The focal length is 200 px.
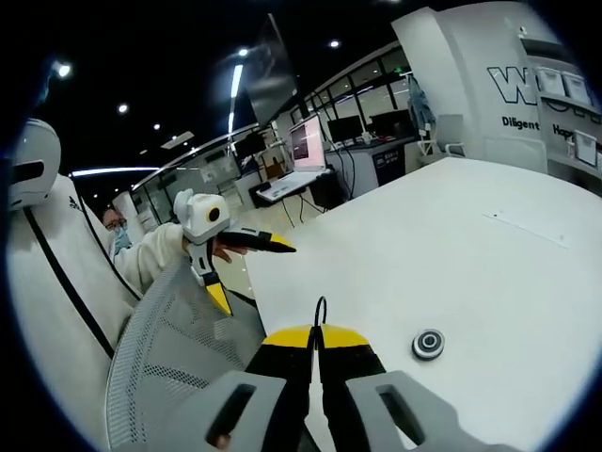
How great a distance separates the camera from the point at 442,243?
0.357m

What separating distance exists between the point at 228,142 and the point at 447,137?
16.979 ft

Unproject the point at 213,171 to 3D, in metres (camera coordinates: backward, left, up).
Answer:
(-4.935, 2.732, 1.662)

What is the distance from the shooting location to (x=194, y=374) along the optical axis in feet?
0.505

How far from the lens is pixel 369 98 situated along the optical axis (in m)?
3.333

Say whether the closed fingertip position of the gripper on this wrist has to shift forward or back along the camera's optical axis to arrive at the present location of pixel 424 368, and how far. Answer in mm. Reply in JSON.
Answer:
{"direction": "forward", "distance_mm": 46}

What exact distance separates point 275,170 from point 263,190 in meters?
3.927

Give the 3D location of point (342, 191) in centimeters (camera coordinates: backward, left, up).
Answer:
(-274.1, -44.2, 55.6)

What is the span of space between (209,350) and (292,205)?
10.769ft

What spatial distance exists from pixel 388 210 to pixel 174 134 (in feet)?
16.862

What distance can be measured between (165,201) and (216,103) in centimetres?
317.7

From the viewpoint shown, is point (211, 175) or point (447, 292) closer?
point (447, 292)

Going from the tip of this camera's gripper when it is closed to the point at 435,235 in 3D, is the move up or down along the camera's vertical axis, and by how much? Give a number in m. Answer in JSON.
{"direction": "up", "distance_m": 0.051}

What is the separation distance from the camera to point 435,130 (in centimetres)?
184.1

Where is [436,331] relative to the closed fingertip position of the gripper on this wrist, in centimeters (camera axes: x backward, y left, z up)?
(-6.7, -15.6, -6.7)

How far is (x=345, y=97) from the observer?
3803mm

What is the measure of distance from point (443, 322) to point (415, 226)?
0.282 meters

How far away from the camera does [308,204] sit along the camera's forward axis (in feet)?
10.915

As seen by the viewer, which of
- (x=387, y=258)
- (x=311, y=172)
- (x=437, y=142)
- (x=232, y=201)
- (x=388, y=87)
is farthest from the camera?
(x=232, y=201)

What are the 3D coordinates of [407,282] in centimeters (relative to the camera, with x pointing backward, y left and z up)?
(-30.9, -16.7, -9.0)

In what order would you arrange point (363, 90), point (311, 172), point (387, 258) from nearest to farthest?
point (387, 258), point (311, 172), point (363, 90)

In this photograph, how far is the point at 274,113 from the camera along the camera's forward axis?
705mm

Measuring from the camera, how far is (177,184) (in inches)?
180.51

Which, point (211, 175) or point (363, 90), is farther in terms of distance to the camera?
point (211, 175)

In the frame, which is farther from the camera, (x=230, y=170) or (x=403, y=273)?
(x=230, y=170)

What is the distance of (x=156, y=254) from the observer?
0.282 meters

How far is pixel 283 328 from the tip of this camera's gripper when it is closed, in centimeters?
22.0
